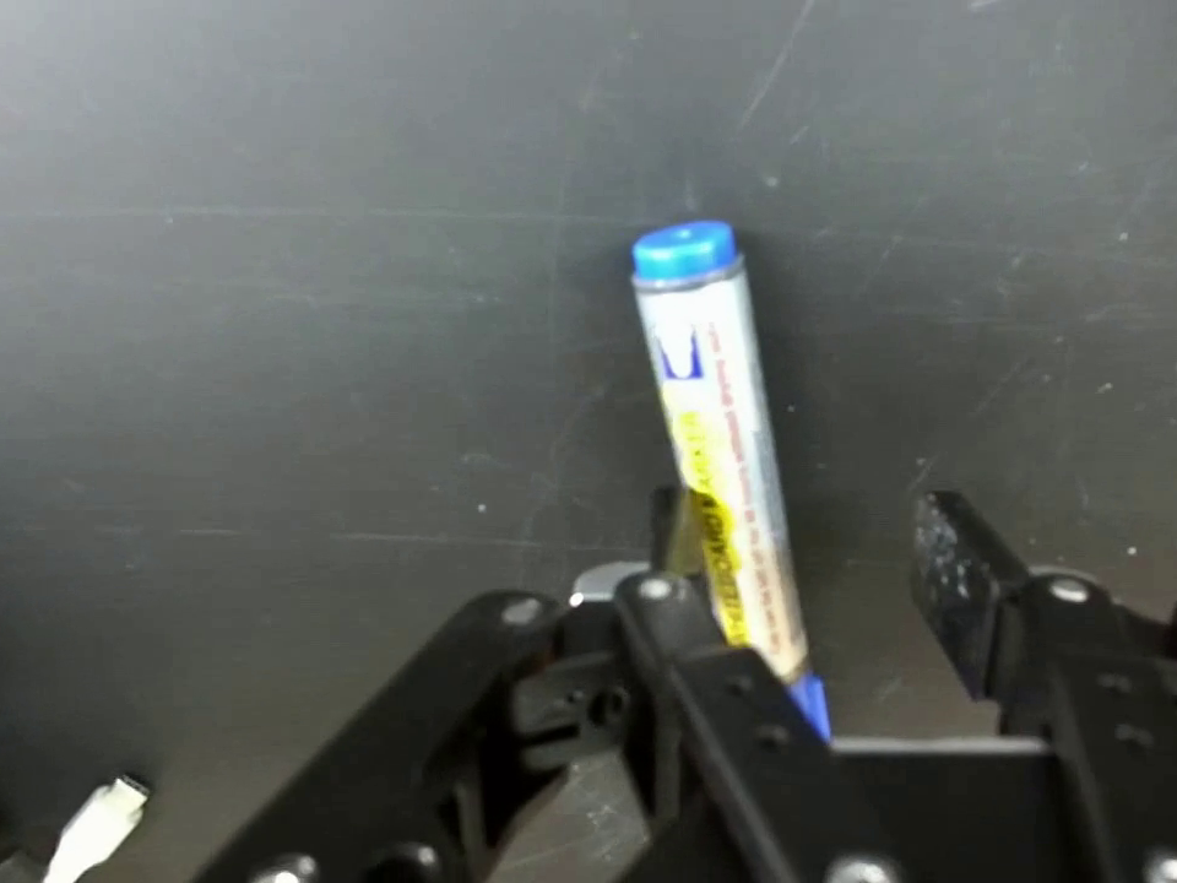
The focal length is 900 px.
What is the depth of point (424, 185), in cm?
15.5
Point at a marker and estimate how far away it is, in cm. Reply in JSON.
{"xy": [725, 454], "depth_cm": 16.1}
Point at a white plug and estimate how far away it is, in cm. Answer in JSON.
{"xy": [98, 829], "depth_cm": 21.1}
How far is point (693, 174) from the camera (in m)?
0.156
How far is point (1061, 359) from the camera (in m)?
0.172
